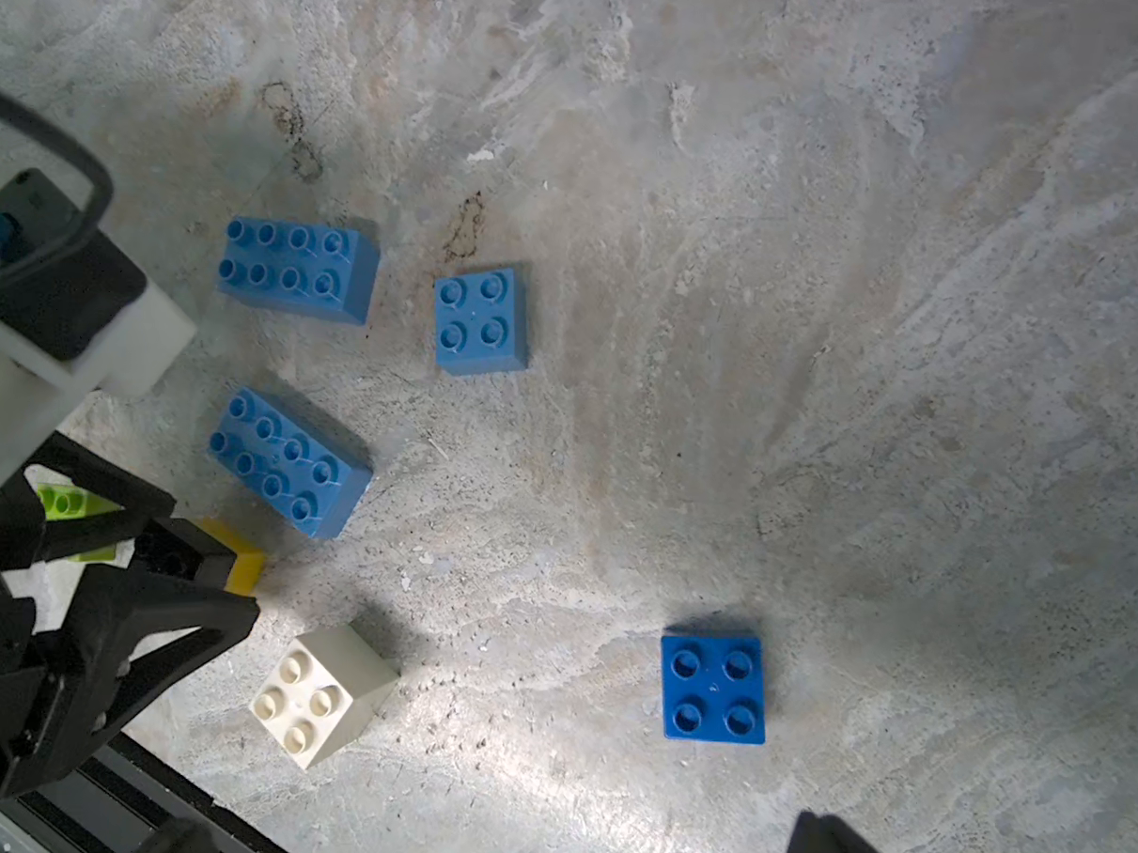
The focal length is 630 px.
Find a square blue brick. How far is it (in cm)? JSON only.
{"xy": [483, 341], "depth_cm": 23.5}
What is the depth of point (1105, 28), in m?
0.204
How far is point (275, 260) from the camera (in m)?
0.260
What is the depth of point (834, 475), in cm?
21.8
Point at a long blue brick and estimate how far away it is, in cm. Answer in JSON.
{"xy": [288, 462], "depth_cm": 25.3}
